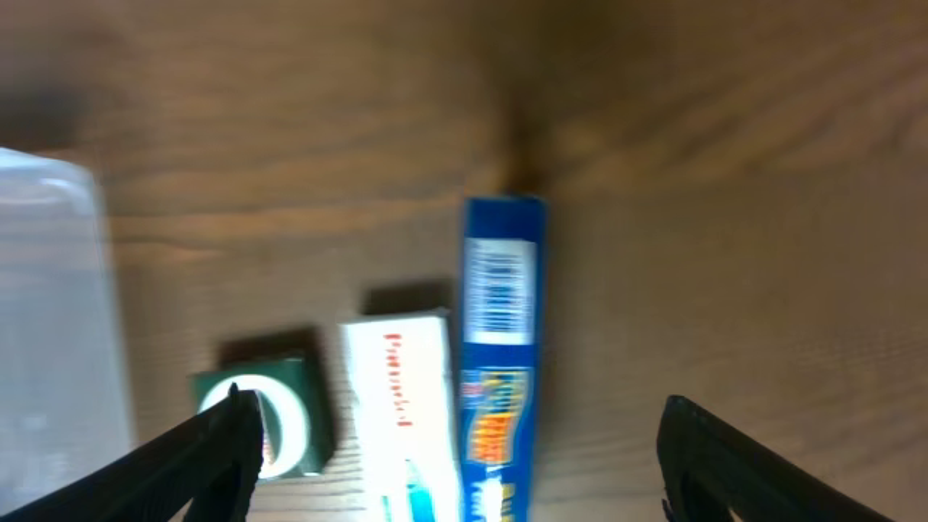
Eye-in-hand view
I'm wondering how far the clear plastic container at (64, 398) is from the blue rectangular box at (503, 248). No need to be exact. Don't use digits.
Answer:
Eleven inches.
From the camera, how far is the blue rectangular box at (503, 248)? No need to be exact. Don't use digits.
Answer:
Six inches.
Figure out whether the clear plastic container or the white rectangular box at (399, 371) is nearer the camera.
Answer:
The white rectangular box.
